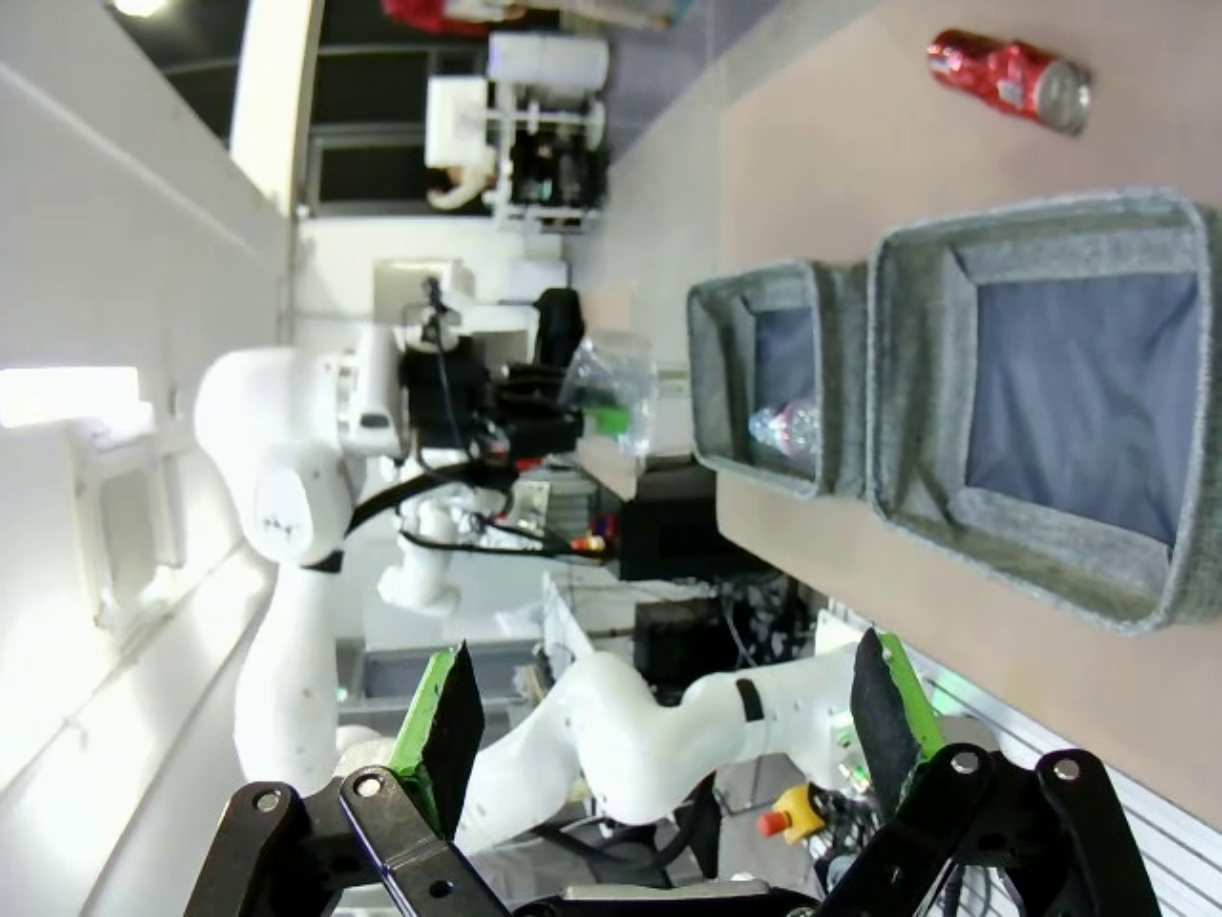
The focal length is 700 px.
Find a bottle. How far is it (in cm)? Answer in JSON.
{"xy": [787, 428], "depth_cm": 67.9}
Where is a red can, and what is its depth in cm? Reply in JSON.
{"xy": [1024, 81], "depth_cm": 33.7}
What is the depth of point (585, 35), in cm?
387.3
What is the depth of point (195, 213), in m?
3.001
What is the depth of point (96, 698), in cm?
195.2
